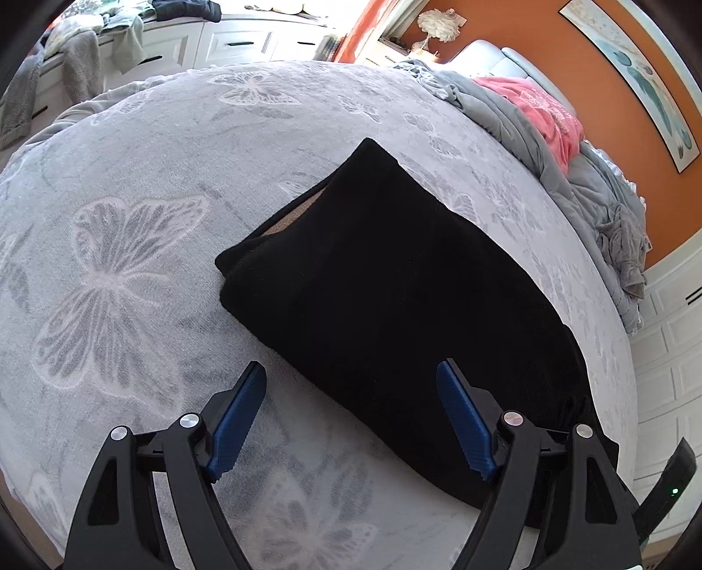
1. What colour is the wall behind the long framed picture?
The wall is orange.
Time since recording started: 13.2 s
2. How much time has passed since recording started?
13.2 seconds
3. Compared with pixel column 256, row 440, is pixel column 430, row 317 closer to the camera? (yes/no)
No
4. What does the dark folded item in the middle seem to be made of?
It seems to be made of soft fabric.
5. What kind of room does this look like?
It looks like a bedroom.
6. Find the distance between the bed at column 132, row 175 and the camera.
About 123 millimeters
